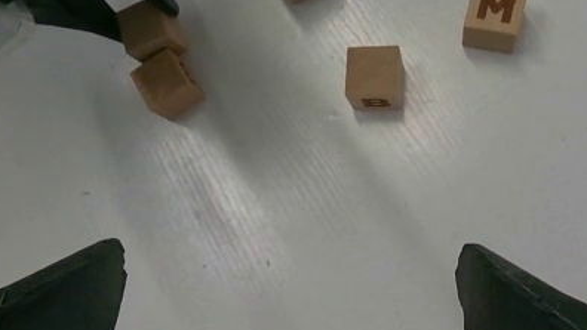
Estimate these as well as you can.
If an object at the centre and the wood block at x=497, y=5 were listed from left to right, would the wood block at x=497, y=5 be listed before or after the centre object?
after

If a detector's box slid from the wood block at x=497, y=5 onto the plain block at x=151, y=31 by mistake, did it slide right or left?
left

To tow the plain block at x=151, y=31 closer to the centre of the photo, which side of it should the rope be tied to, right or left?
right

